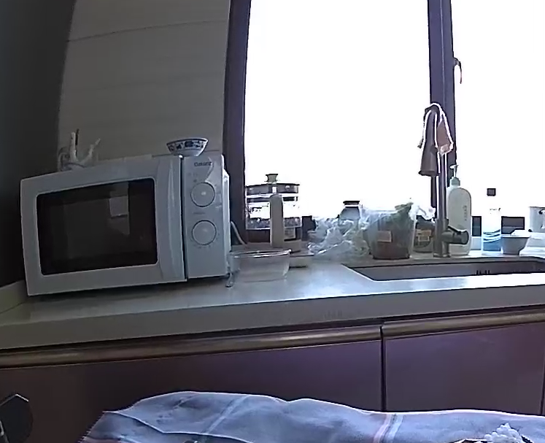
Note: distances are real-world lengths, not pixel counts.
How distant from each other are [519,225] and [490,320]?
0.723 meters

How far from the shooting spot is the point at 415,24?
4.591 feet

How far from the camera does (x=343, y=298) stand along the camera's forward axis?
675mm

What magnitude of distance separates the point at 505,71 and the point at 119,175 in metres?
1.336

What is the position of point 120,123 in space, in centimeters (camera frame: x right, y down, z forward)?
(-44.6, -29.3, 123.3)

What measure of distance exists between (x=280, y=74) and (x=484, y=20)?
77.7 cm

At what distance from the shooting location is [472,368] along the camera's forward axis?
0.683 m

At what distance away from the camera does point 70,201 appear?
0.860m

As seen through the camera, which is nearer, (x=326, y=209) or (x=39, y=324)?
(x=39, y=324)

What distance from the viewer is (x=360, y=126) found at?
1384 millimetres

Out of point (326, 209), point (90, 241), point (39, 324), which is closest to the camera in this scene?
point (39, 324)

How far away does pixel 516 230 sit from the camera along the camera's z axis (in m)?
1.260

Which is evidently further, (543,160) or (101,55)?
(543,160)

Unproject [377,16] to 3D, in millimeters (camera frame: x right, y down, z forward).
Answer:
(305, -711, 1395)

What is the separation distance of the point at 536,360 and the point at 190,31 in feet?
4.072

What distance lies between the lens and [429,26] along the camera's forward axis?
4.587ft

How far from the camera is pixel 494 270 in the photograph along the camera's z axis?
1.127m

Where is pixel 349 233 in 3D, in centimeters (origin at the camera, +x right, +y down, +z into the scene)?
(20.7, 3.3, 119.9)

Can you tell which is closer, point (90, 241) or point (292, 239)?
point (90, 241)

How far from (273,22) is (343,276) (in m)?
0.929

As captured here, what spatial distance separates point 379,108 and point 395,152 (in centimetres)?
15.3

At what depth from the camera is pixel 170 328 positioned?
2.173 feet

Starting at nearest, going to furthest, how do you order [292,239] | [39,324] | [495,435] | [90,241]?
[495,435]
[39,324]
[90,241]
[292,239]
